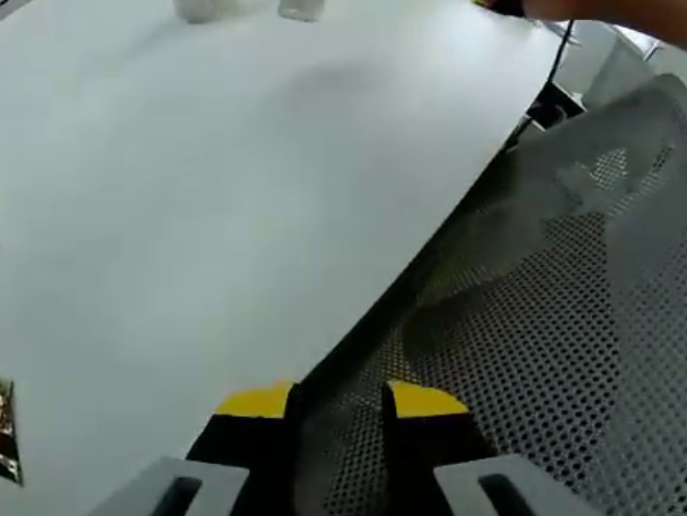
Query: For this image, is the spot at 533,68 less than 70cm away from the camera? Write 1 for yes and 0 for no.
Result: 1
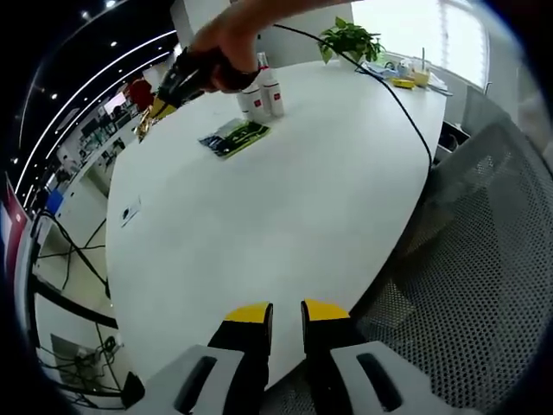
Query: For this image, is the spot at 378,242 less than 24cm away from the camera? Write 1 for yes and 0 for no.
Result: 1
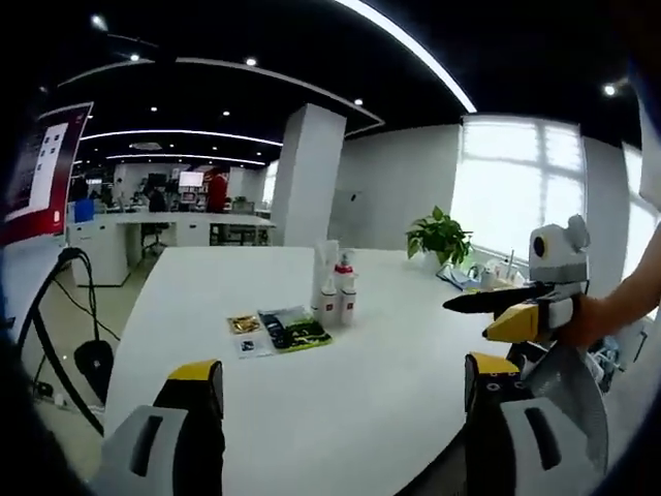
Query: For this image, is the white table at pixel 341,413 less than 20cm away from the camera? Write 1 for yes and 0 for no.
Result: 0
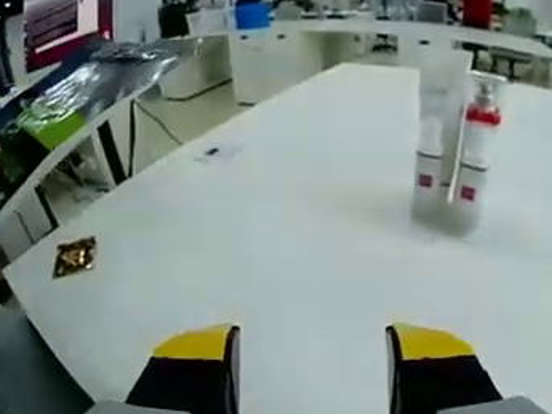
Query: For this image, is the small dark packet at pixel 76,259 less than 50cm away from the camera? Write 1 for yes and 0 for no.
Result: 1
